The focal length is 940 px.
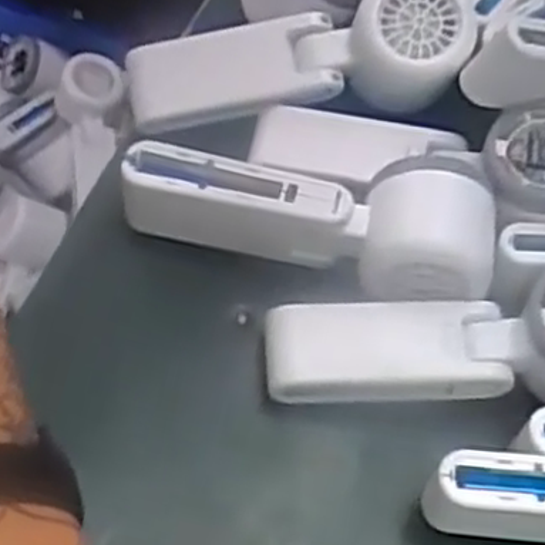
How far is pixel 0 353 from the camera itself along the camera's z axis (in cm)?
31.0

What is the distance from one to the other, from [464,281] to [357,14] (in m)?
0.137

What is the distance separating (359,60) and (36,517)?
279mm

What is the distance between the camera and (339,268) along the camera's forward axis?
43.4 centimetres

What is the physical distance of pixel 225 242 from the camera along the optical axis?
1.430 ft

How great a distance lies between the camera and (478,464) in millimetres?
367

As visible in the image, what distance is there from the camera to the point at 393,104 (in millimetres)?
468

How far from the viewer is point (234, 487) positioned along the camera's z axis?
389 mm

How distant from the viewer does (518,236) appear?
1.392ft

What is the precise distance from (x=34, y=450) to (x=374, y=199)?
207 mm

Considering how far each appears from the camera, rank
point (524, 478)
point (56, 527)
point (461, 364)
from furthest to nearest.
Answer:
point (461, 364) > point (524, 478) > point (56, 527)

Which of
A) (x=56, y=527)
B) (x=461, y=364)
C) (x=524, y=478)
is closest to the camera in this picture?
(x=56, y=527)

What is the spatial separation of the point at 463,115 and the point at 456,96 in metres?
0.010

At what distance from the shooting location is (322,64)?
0.461 metres

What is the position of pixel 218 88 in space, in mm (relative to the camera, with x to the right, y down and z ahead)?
(-27, -89, 460)

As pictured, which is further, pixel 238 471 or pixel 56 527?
pixel 238 471

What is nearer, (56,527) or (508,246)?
(56,527)

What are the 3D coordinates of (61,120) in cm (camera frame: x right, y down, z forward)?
(-18.6, -13.4, 82.6)

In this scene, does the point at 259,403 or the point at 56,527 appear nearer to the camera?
the point at 56,527

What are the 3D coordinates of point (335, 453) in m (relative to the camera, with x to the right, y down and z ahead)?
(0.026, 0.077, 0.397)

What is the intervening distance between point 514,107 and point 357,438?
0.567 feet

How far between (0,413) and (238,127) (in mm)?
226

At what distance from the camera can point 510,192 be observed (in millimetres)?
426
